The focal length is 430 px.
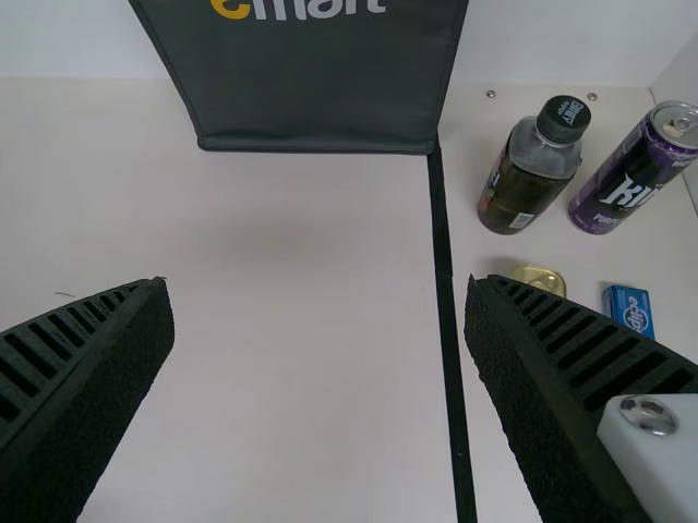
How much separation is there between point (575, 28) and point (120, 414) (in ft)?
2.072

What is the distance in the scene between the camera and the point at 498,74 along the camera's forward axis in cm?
58.9

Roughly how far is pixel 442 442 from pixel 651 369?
36.5cm

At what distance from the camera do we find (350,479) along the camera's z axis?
390 mm

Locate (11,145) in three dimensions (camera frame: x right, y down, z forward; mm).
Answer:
(-435, -149, 544)

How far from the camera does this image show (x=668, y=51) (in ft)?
1.810

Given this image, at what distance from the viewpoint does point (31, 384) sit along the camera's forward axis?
0.072 m

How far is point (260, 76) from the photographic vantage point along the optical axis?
1.470 feet

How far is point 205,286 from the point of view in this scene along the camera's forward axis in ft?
1.534

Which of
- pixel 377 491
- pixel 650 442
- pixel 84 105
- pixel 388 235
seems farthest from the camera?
pixel 84 105

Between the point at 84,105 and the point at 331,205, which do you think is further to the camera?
the point at 84,105

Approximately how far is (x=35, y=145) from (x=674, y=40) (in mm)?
826

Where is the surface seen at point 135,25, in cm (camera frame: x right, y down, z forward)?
(-26.6, -29.3, 52.7)

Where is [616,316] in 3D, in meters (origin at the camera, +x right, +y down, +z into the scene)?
(0.272, 0.057, 0.432)

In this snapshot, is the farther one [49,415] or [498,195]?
[498,195]

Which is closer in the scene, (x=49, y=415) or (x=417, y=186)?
(x=49, y=415)

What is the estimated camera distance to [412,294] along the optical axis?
1.531 ft

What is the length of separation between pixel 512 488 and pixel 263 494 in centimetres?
22.6

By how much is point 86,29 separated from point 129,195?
0.721 ft

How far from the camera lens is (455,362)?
43.6 centimetres

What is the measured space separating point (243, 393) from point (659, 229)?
20.05 inches

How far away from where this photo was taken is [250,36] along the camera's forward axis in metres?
0.405

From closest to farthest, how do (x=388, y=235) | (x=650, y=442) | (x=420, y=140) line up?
(x=650, y=442)
(x=388, y=235)
(x=420, y=140)
